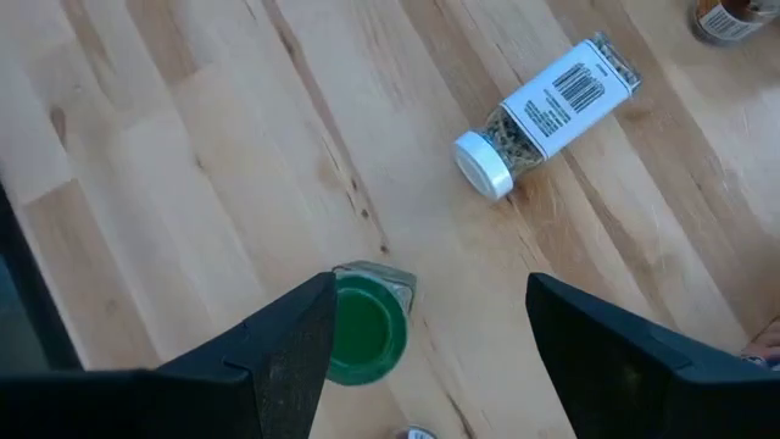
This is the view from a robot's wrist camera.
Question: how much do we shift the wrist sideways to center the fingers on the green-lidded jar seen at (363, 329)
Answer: 0.024 metres to the left

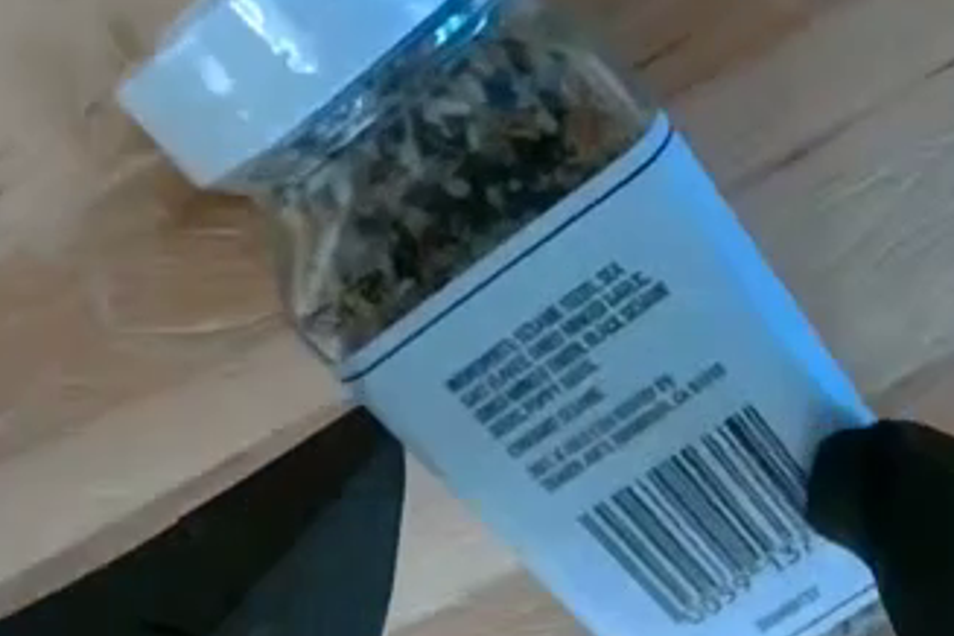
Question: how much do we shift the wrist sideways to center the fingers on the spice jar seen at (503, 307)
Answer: 0.014 metres to the left

